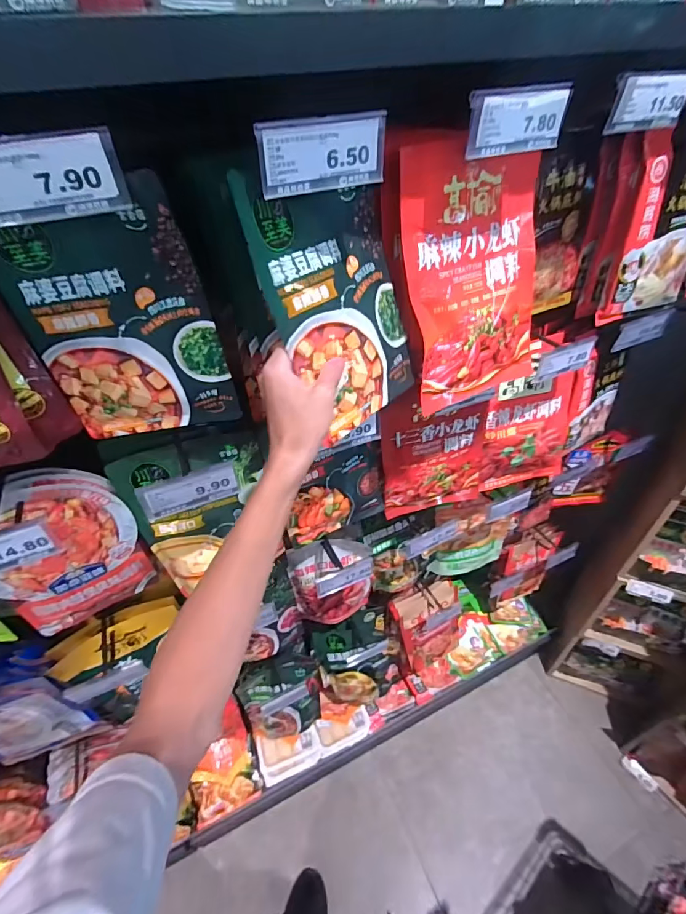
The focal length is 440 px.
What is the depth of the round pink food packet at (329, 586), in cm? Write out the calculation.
Opposite edges: (330, 538), (330, 625)
Physical size ≈ 17.7 cm
Size in the image = 625 - 538 = 87 px
Distance from the camera = focal length × physical size / size in the image = 440 × 17.7 / 87 = 89.5 cm
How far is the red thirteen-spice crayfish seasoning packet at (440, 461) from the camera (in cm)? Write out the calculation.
Opposite edges: (414, 388), (414, 512)
Physical size ≈ 19.9 cm
Size in the image = 512 - 388 = 124 px
Distance from the camera = focal length × physical size / size in the image = 440 × 19.9 / 124 = 70.6 cm
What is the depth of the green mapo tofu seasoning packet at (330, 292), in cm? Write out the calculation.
Opposite edges: (250, 173), (331, 448)
Physical size ≈ 27.3 cm
Size in the image = √((331 - 250)² + (448 - 173)²) = 287 px
Distance from the camera = focal length × physical size / size in the image = 440 × 27.3 / 287 = 41.9 cm
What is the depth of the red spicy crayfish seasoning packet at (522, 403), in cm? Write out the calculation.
Opposite edges: (537, 339), (518, 482)
Physical size ≈ 24.2 cm
Size in the image = √((537 - 518)² + (482 - 339)²) = 144 px
Distance from the camera = focal length × physical size / size in the image = 440 × 24.2 / 144 = 73.9 cm
